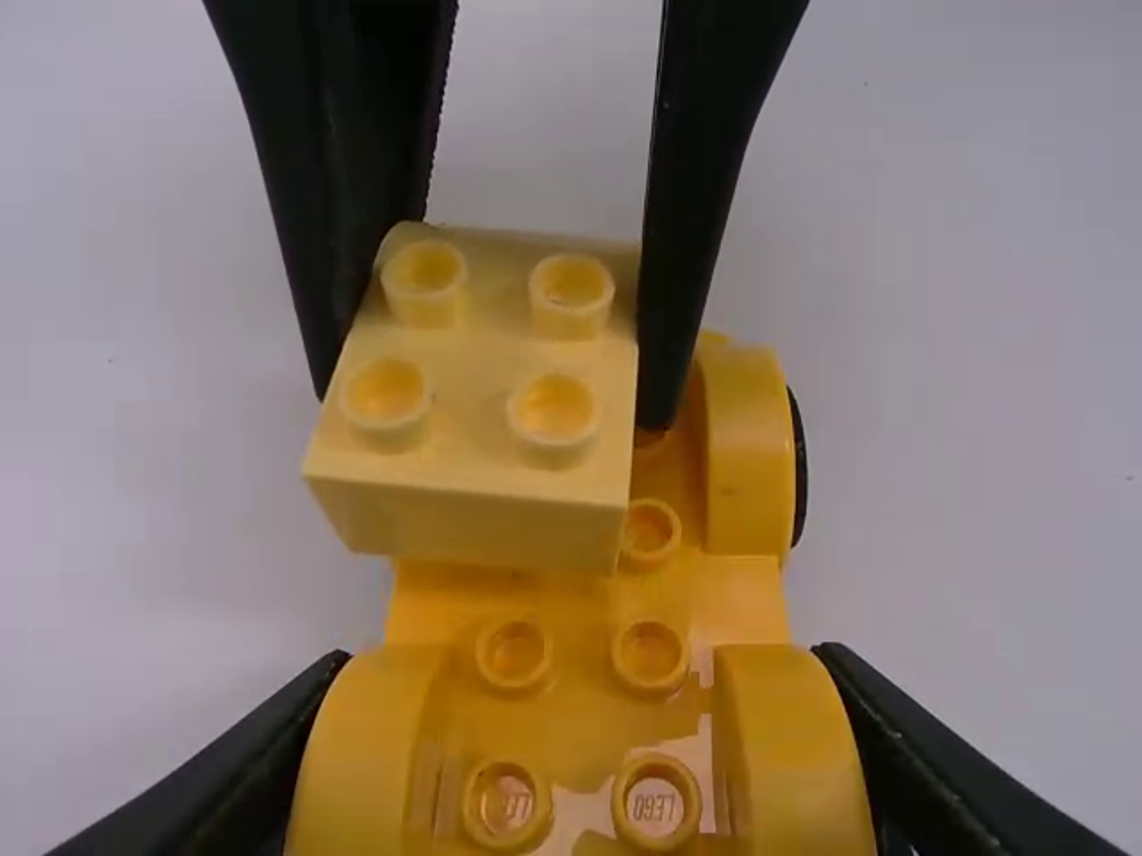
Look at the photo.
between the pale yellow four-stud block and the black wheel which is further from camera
the black wheel
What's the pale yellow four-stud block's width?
32 mm
